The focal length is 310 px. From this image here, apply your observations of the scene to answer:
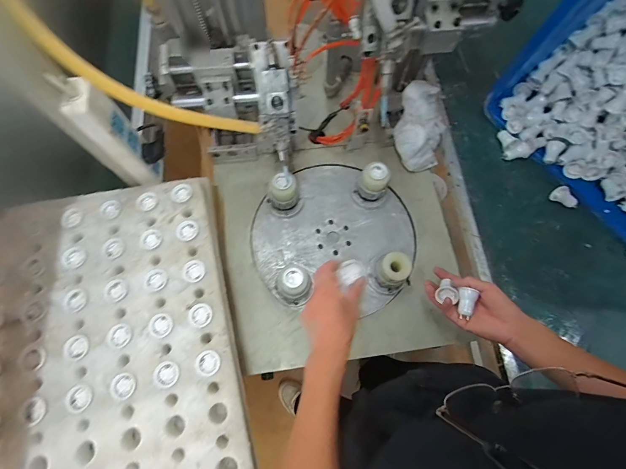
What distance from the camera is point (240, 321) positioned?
0.605 meters

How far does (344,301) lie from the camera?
0.418 m

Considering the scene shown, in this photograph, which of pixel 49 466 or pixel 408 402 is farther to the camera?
pixel 49 466

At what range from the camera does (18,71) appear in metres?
0.363

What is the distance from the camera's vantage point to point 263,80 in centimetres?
49.8

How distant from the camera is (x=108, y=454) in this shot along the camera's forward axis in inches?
16.97

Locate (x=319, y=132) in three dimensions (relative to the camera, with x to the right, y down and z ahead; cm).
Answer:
(1.4, -24.0, 74.0)

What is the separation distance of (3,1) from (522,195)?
82.6cm

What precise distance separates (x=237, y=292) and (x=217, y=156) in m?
0.297

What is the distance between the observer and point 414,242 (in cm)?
67.5

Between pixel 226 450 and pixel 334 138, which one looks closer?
pixel 226 450

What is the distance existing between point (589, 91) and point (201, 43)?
2.523ft

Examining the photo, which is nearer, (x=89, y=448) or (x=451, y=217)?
(x=89, y=448)

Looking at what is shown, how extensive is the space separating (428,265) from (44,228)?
0.706 meters

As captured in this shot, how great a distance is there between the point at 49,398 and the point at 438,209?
2.452 ft

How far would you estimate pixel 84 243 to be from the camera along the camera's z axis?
1.705ft

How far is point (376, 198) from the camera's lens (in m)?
0.670

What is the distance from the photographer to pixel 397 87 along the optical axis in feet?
2.366

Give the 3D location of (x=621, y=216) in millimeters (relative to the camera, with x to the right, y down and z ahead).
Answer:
(631, -36, 643)

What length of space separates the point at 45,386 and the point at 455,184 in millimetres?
789

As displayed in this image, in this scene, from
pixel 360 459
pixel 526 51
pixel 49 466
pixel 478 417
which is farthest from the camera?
pixel 526 51

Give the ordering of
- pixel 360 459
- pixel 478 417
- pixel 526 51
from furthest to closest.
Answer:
1. pixel 526 51
2. pixel 360 459
3. pixel 478 417

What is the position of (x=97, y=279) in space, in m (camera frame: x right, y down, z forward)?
(-0.344, 0.072, 0.501)
